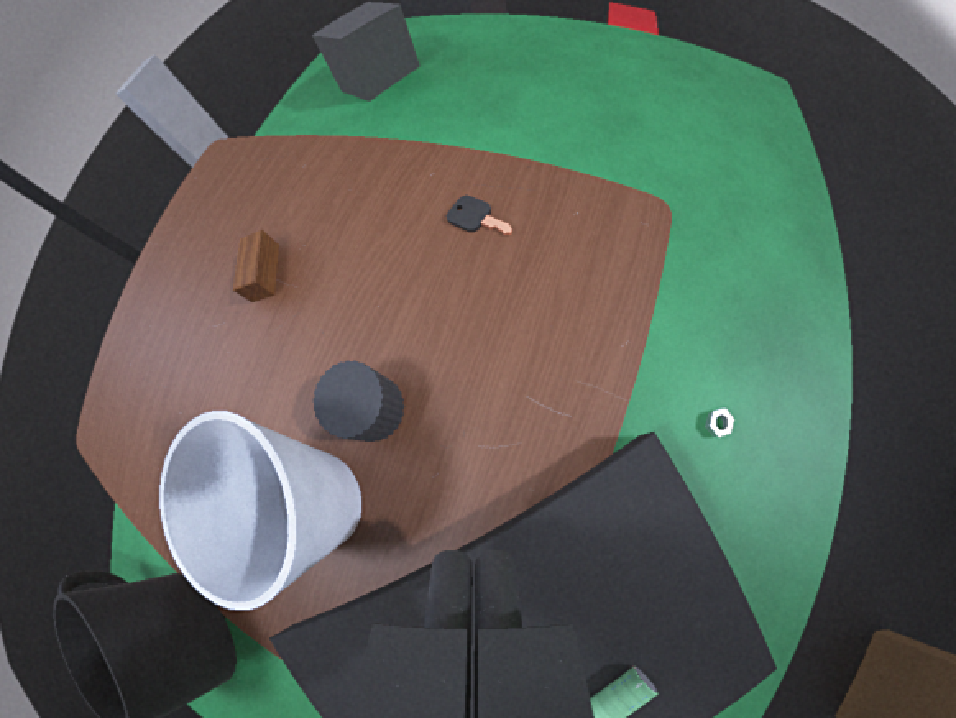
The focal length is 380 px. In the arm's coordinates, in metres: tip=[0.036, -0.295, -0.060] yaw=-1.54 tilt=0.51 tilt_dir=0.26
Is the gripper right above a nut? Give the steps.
Nut: at (725, 419)
Where the gripper would land: (483, 552)
Offset right in the picture ≈ 0.124 m
Offset up in the picture ≈ 0.053 m
Picture right, in the arm's axes = (cos(yaw), sin(yaw)) = (cos(-1.54), sin(-1.54)) = (0.031, -1.000)
Picture up, in the arm's axes = (-sin(yaw), cos(yaw)) = (1.000, 0.031)
Move = offset right × picture right + offset up × picture up = 0.124 × (0.031, -1.000) + 0.053 × (1.000, 0.031) = (0.057, -0.122) m
New position = tip + move = (0.036, -0.295) + (0.057, -0.122) = (0.093, -0.417) m
Length of the move = √(0.057² + (-0.122)²) = 0.135 m
Lined up (within 0.02 m)? 0.135 ≥ 0.02, so no
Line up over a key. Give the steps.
Key: at (475, 216)
Where the gripper would land: (483, 552)
Offset right in the picture ≈ -0.006 m
Offset up in the picture ≈ 0.177 m
Picture right, in the arm's axes = (cos(yaw), sin(yaw)) = (cos(-1.54), sin(-1.54)) = (0.031, -1.000)
Picture up, in the arm's axes = (-sin(yaw), cos(yaw)) = (1.000, 0.031)
Move = offset right × picture right + offset up × picture up = -0.006 × (0.031, -1.000) + 0.177 × (1.000, 0.031) = (0.177, 0.011) m
New position = tip + move = (0.036, -0.295) + (0.177, 0.011) = (0.213, -0.284) m
Length of the move = √(0.177² + 0.011²) = 0.177 m
Already lined up (within 0.02 m)? 0.177 ≥ 0.02, so no
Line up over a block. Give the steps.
Block: at (257, 266)
Where the gripper would land: (483, 552)
Offset right in the picture ≈ -0.140 m
Offset up in the picture ≈ 0.151 m
Picture right, in the arm's axes = (cos(yaw), sin(yaw)) = (cos(-1.54), sin(-1.54)) = (0.031, -1.000)
Picture up, in the arm's axes = (-sin(yaw), cos(yaw)) = (1.000, 0.031)
Move = offset right × picture right + offset up × picture up = -0.140 × (0.031, -1.000) + 0.151 × (1.000, 0.031) = (0.147, 0.145) m
New position = tip + move = (0.036, -0.295) + (0.147, 0.145) = (0.183, -0.150) m
Length of the move = √(0.147² + 0.145²) = 0.206 m
Already lined up (within 0.02 m)? 0.206 ≥ 0.02, so no
